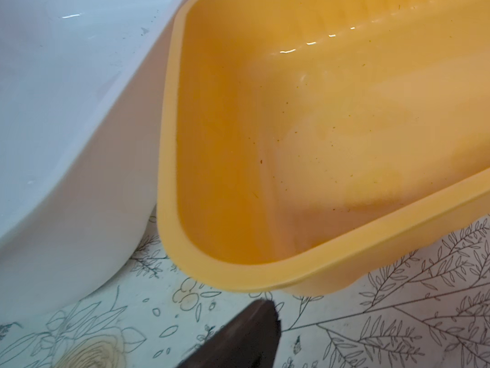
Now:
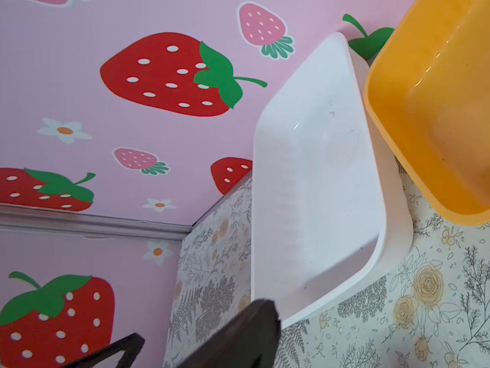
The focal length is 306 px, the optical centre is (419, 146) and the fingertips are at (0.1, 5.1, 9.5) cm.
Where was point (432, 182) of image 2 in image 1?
[193, 183]
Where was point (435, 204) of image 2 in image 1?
[169, 221]
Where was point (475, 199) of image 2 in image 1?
[263, 240]
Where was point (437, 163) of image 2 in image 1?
[243, 161]
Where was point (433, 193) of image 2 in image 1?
[177, 201]
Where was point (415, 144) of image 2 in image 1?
[222, 119]
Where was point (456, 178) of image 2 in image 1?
[260, 195]
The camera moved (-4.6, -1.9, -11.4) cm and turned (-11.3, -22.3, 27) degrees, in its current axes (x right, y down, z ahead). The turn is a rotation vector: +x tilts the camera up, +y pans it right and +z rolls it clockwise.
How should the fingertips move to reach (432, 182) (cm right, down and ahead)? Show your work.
Same point in image 1: (193, 183)
Lens distortion: small
With the camera's turn undone = (193, 183) rotated by (11.3, 22.3, -27) degrees = (361, 179)
Shift in x = 361 - 432 = -71 px
Pixels from centre = 361 - 419 = -58 px
Depth = (focal length * move right - pixels from centre * move ahead) / shift = (306 * (-4.6) - (-58) * (-11.4)) / (-71) = (-1407.6 - 661.2) / (-71) = -2068.8 / (-71) = 29.1 cm
Right of the camera = (x - centre x) * depth / focal length = (432 - 419) * 29.1 / 306 = 1.2 cm
Down from the camera = (y - centre y) * depth / focal length = (182 - 146) * 29.1 / 306 = 3.4 cm
From the fingertips = (right, down, depth) - fingertips = (1.2, 3.4, 29.1) - (0.1, 5.1, 9.5) = (1.1, -1.7, 19.6) cm
Between the fingers? no
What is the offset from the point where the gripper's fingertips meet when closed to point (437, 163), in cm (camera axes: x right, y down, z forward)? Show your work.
Same point in image 1: (243, 161)
Lens distortion: small
With the camera's turn undone = (243, 161) rotated by (11.3, 22.3, -27) degrees = (384, 146)
Shift in x = 384 - 437 = -53 px
Pixels from centre = 384 - 419 = -35 px
Depth = (focal length * move right - pixels from centre * move ahead) / shift = (306 * (-4.6) - (-35) * (-11.4)) / (-53) = (-1407.6 - 399) / (-53) = -1806.6 / (-53) = 34.1 cm
Right of the camera = (x - centre x) * depth / focal length = (437 - 419) * 34.1 / 306 = 2.0 cm
Down from the camera = (y - centre y) * depth / focal length = (163 - 146) * 34.1 / 306 = 1.9 cm
From the fingertips = (right, down, depth) - fingertips = (2.0, 1.9, 34.1) - (0.1, 5.1, 9.5) = (1.9, -3.2, 24.6) cm
Between the fingers? no
